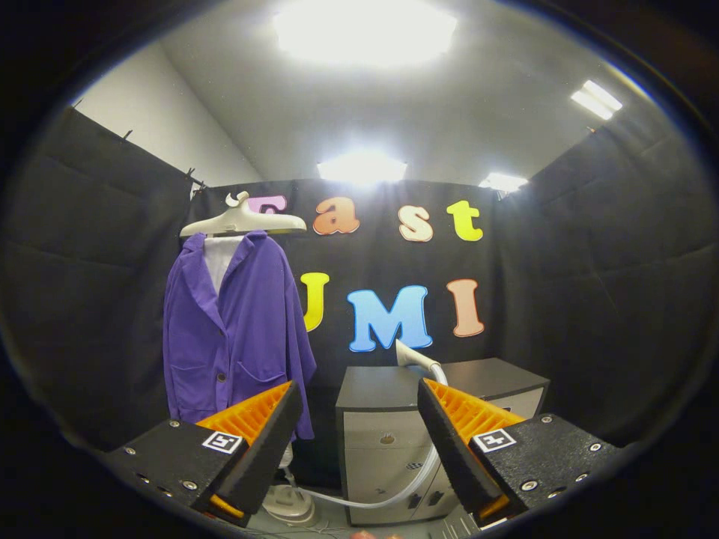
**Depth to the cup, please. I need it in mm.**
Can't see any cup.

**Okay, the spot at pixel (218, 304) versus the spot at pixel (384, 147): which one's closer to the camera?**
spot at pixel (218, 304)

**coat visible? Return a boolean.**
True

